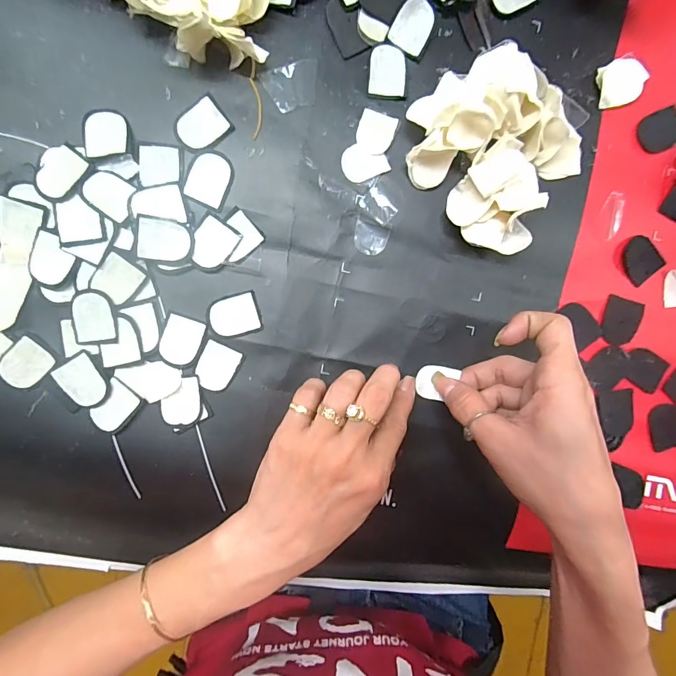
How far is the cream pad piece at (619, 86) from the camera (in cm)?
26.8
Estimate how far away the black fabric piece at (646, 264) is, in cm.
27.8
